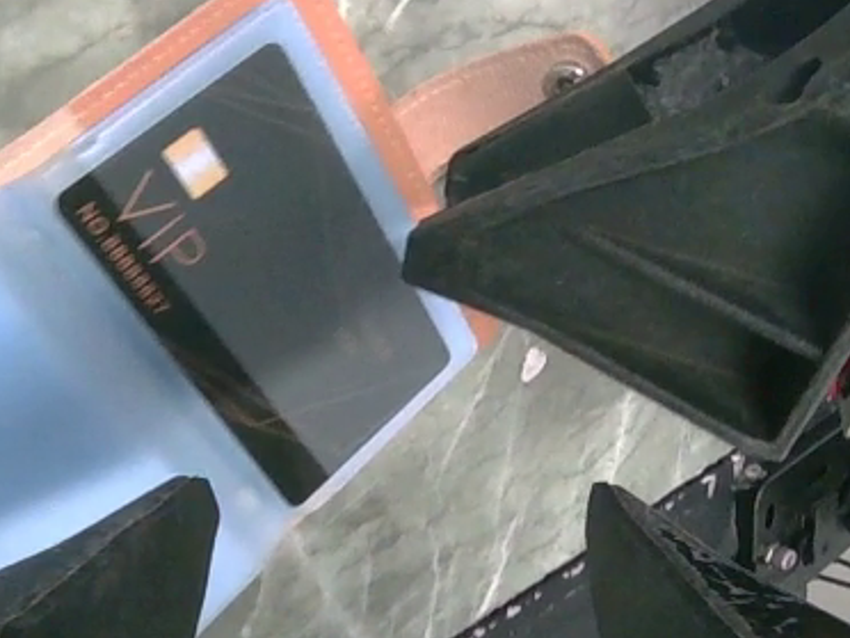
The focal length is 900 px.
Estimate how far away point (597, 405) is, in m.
0.281
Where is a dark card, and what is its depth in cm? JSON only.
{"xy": [234, 225], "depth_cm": 17.7}
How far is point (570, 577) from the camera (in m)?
0.295
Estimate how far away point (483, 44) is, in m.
0.218
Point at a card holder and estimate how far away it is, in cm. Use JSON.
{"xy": [10, 389], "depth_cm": 15.9}
